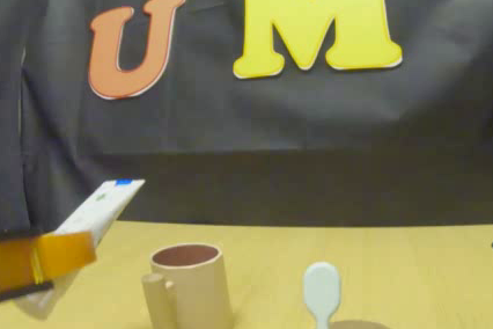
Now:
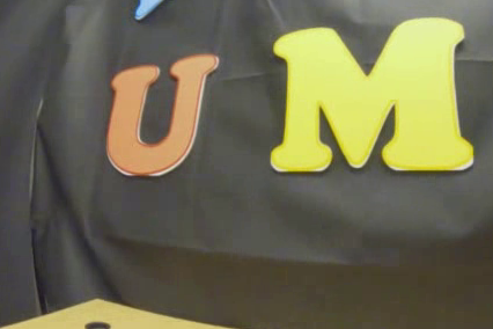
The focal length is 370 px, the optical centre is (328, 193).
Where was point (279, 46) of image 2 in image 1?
out of view
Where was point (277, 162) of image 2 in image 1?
[238, 71]
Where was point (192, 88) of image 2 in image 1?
[164, 20]
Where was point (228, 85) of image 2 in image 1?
[195, 14]
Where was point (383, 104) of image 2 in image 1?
[325, 19]
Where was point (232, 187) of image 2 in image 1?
[201, 95]
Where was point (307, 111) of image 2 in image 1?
[262, 29]
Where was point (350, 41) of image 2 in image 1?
out of view
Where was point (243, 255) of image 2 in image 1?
[212, 152]
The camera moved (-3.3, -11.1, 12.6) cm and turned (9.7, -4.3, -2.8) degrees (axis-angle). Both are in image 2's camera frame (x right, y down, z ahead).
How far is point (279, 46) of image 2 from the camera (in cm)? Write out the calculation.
In image 1: out of view, so can't triangulate
Depth by eye ≈ 72.4 cm
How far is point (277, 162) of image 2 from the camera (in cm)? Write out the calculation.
In image 1: (238, 71)
Lens distortion: too large to triangulate
Depth by eye ≈ 70.3 cm
